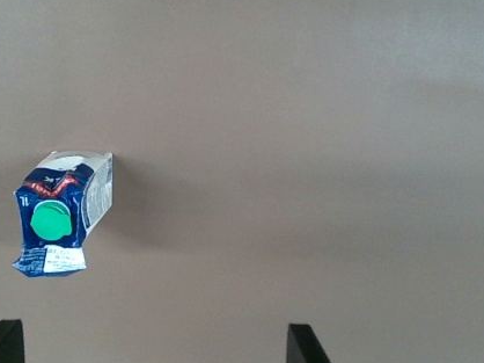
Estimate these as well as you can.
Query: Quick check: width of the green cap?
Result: about 3.4 centimetres
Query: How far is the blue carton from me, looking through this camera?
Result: about 38.9 centimetres
